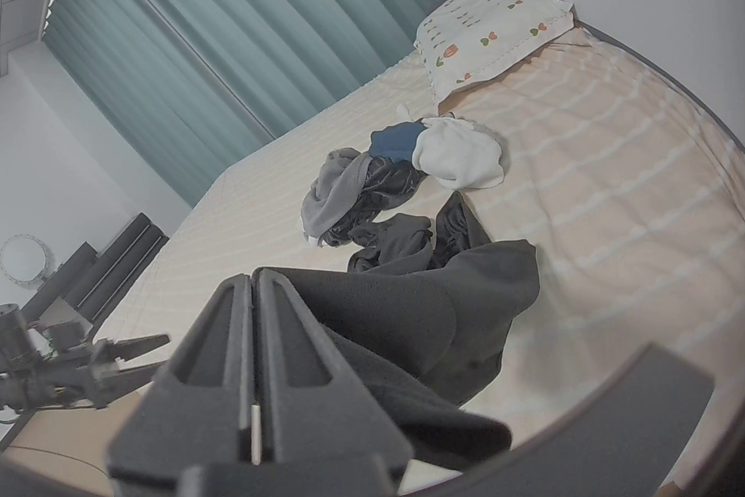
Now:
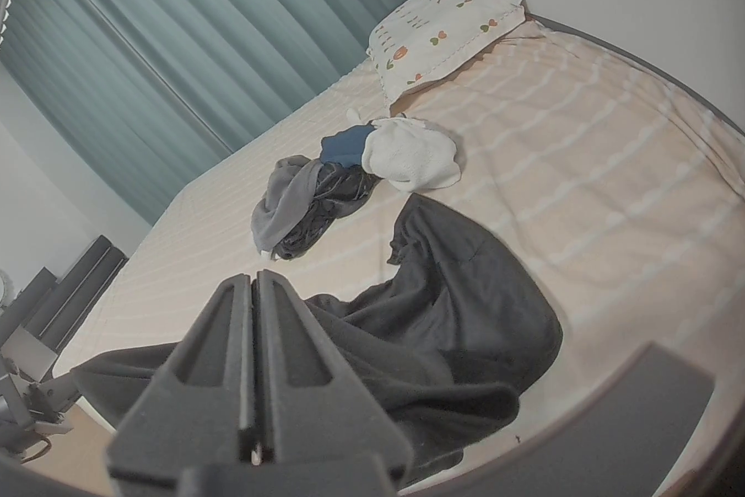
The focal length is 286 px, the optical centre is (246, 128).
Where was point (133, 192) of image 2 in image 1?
[173, 173]
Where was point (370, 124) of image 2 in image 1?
[420, 122]
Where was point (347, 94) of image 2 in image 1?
[394, 87]
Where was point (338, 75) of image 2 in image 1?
[384, 66]
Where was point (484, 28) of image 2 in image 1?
[534, 31]
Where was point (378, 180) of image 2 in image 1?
[425, 176]
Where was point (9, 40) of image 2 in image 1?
[54, 25]
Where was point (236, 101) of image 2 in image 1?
[280, 88]
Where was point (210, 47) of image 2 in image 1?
[255, 34]
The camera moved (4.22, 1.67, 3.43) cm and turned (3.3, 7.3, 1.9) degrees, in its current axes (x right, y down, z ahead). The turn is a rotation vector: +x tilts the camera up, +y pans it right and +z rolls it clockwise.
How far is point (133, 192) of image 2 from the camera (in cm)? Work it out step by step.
Same point in image 1: (173, 173)
Lens distortion: small
Corrected for the turn = (173, 173) rotated by (-3.3, -7.3, -1.9) degrees = (133, 196)
Disparity in y = 196 - 192 = 4 px, too small to triangulate
Depth ≈ 289.8 cm
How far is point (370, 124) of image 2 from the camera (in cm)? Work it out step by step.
Same point in image 1: (420, 122)
Lens distortion: too large to triangulate
Depth ≈ 55.2 cm
